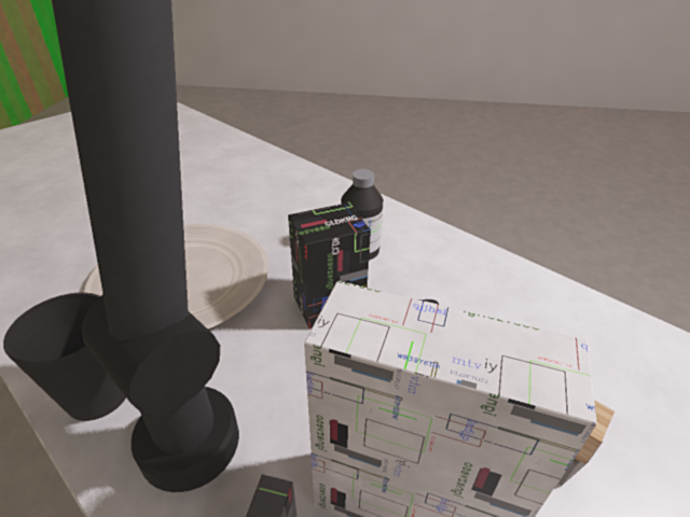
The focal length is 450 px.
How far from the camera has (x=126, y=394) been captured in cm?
30.8

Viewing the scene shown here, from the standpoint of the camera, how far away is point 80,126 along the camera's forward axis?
240 millimetres

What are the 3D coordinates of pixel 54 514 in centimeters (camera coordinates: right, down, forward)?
(-73.7, 64.9, 113.2)

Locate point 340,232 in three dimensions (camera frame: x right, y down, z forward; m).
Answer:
(-0.005, -0.030, 0.500)

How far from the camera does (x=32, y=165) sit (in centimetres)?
90.3

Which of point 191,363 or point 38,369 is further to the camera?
point 38,369

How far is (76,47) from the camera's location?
0.217m

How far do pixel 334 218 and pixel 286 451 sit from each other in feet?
0.841

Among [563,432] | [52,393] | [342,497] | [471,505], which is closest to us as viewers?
[563,432]

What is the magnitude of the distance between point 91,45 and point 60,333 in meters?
0.353

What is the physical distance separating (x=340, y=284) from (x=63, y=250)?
0.579 m

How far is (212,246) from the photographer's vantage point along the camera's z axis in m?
0.689

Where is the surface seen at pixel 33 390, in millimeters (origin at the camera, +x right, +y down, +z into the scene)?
(-342, 145, 490)

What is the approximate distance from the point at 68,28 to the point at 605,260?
86.33 inches

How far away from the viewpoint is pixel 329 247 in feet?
1.631

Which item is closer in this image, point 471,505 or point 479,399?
point 479,399

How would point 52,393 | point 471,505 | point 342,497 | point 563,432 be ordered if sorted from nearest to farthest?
point 563,432 → point 471,505 → point 342,497 → point 52,393

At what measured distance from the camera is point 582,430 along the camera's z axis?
22.8cm

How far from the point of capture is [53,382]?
40.6cm

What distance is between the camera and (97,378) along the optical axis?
0.428m

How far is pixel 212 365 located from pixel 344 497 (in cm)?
15.3

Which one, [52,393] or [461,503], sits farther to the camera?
[52,393]

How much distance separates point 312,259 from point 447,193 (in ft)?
6.713
